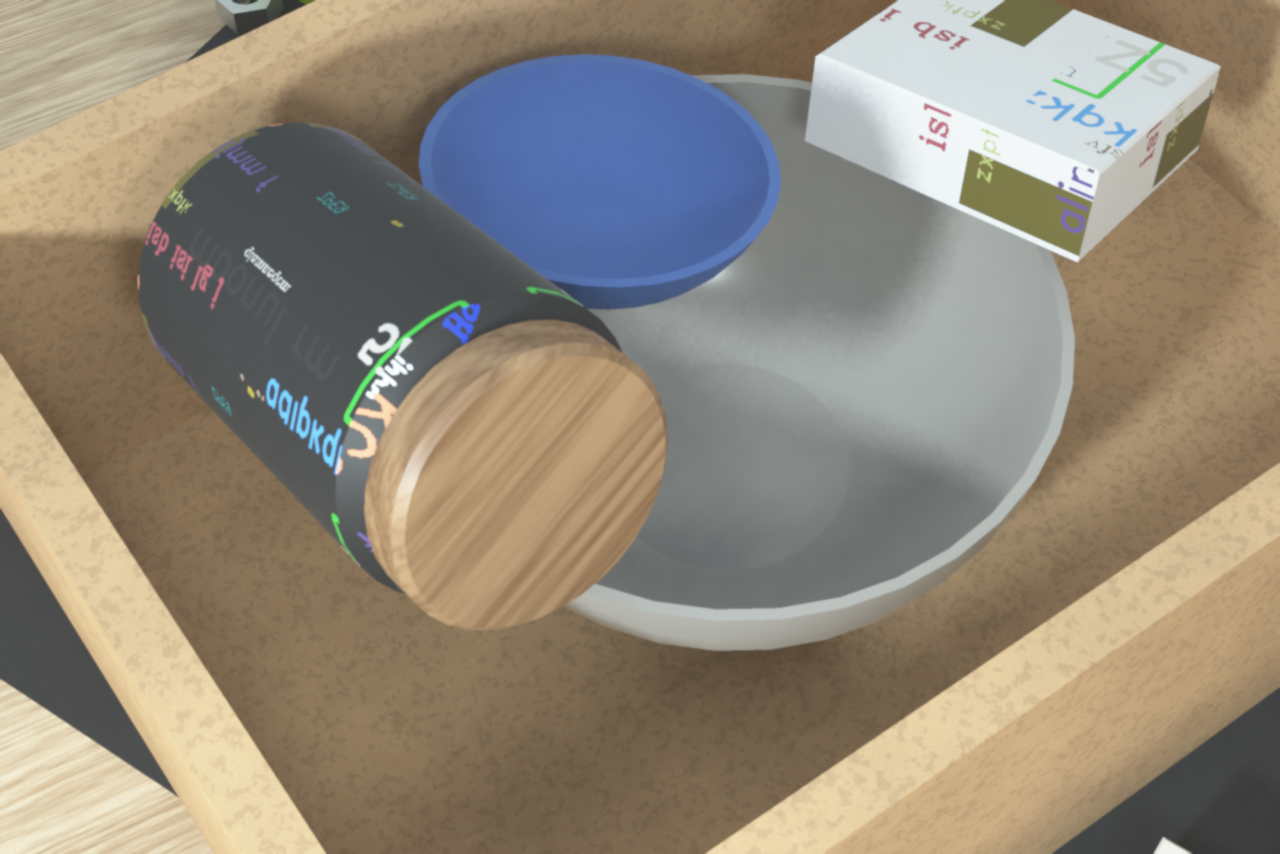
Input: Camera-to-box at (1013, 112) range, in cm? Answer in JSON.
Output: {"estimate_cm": 50.5}
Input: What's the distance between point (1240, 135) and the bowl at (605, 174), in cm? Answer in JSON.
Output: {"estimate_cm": 20.3}
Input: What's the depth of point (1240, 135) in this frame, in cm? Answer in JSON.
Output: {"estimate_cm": 61.0}
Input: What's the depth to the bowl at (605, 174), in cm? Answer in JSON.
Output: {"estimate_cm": 55.3}
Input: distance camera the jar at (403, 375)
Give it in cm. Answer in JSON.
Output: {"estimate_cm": 39.6}
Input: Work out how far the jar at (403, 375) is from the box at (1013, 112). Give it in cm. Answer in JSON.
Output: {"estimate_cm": 19.2}
